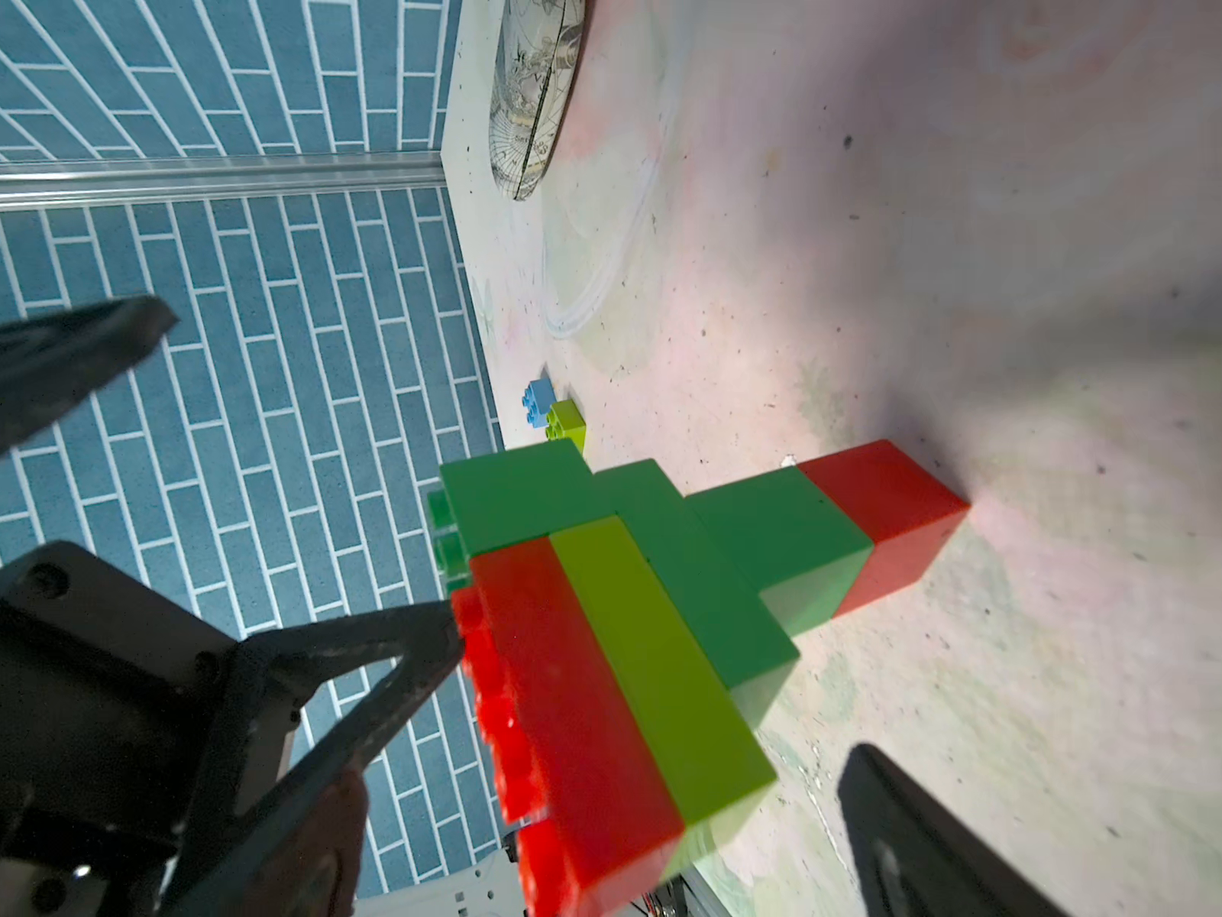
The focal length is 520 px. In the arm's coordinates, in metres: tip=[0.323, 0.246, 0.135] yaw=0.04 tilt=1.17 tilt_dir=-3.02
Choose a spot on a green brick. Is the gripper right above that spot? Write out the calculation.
Green brick: at (522, 494)
Spot straight below the gripper: (760, 697)
Offset right in the image ≈ -0.056 m
Offset up in the image ≈ 0.021 m
Image right, in the arm's axes = (cos(yaw), sin(yaw)) = (cos(0.04), sin(0.04)) = (0.999, 0.040)
Image up, in the arm's axes = (-sin(yaw), cos(yaw)) = (-0.040, 0.999)
Move = offset right × image right + offset up × image up = -0.056 × (0.999, 0.040) + 0.021 × (-0.040, 0.999) = (-0.057, 0.019) m
New position = tip + move = (0.323, 0.246) + (-0.057, 0.019) = (0.266, 0.265) m
Length of the move = √((-0.057)² + 0.019²) = 0.060 m
Lined up (within 0.02 m)? 0.060 ≥ 0.02, so no
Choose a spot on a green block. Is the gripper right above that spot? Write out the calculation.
Green block: at (746, 644)
Spot straight below the gripper: (760, 697)
Offset right in the image ≈ -0.008 m
Offset up in the image ≈ 0.007 m
Image right, in the arm's axes = (cos(yaw), sin(yaw)) = (cos(0.04), sin(0.04)) = (0.999, 0.040)
Image up, in the arm's axes = (-sin(yaw), cos(yaw)) = (-0.040, 0.999)
Move = offset right × image right + offset up × image up = -0.008 × (0.999, 0.040) + 0.007 × (-0.040, 0.999) = (-0.008, 0.007) m
New position = tip + move = (0.323, 0.246) + (-0.008, 0.007) = (0.315, 0.253) m
Length of the move = √((-0.008)² + 0.007²) = 0.011 m
Lined up (within 0.02 m)? 0.011 < 0.02, so yes
